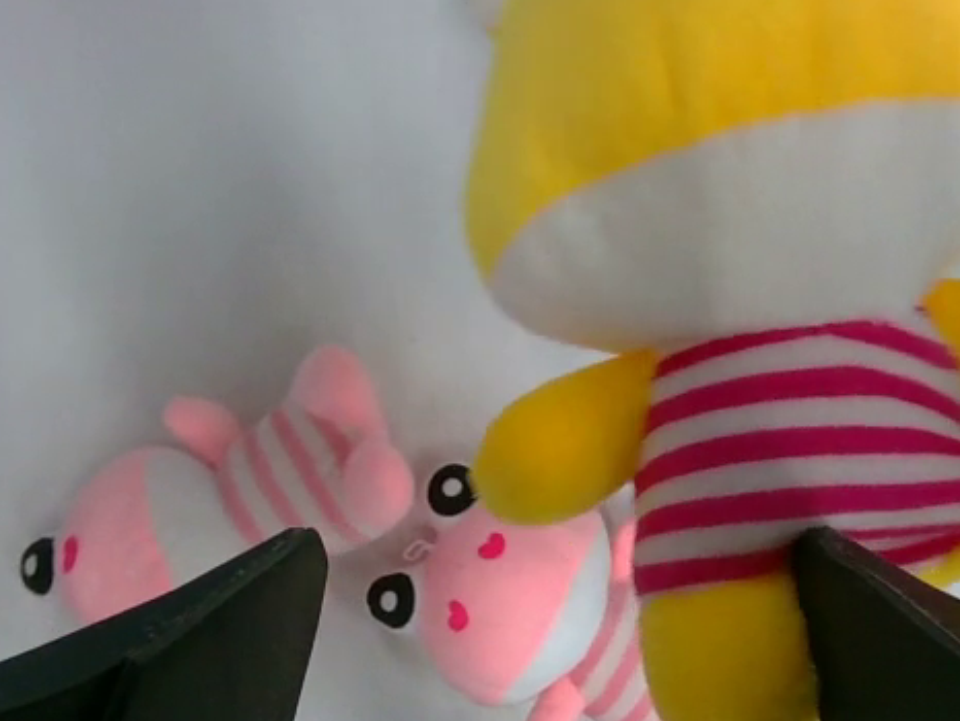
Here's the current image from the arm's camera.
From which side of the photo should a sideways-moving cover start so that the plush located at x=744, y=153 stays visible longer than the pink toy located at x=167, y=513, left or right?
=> Left
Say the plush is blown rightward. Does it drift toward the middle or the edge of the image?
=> The edge
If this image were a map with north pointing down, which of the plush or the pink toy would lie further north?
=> The pink toy
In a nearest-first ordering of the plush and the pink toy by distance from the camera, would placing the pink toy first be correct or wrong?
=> Wrong
